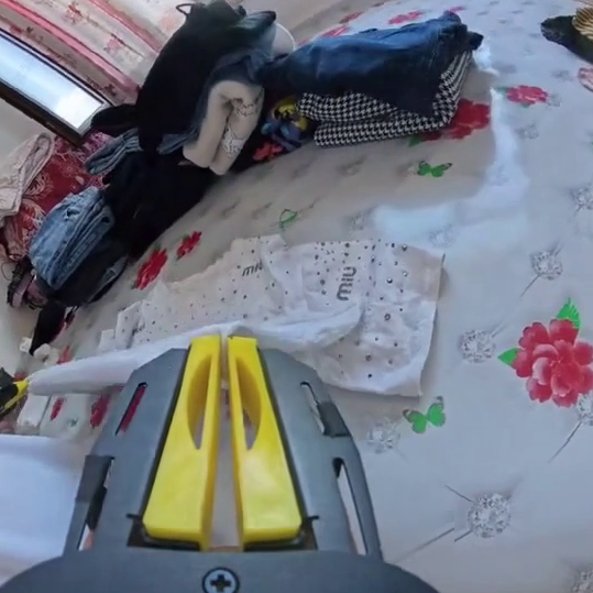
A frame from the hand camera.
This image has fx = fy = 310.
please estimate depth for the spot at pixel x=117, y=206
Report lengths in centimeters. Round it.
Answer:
82 cm
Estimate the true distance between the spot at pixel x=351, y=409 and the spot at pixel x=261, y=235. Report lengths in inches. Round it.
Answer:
15 in
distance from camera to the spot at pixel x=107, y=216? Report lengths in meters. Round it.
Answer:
0.82 m
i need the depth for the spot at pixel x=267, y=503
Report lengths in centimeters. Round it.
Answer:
6 cm
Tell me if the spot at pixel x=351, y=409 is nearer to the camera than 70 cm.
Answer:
Yep
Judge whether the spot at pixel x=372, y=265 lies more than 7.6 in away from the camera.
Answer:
Yep
